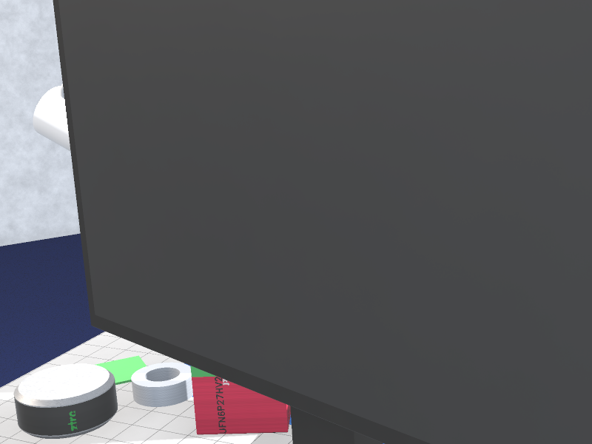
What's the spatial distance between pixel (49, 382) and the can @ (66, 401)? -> About 44 millimeters.
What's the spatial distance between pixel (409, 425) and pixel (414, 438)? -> About 8 millimeters.
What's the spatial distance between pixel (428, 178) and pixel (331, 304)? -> About 107 millimeters.
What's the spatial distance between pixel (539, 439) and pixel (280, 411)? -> About 339 millimeters.
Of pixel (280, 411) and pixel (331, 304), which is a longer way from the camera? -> Pixel (280, 411).
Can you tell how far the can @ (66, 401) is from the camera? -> About 744 millimeters.
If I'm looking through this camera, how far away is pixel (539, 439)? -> About 424 millimeters.
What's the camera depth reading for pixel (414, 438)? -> About 485 millimeters.
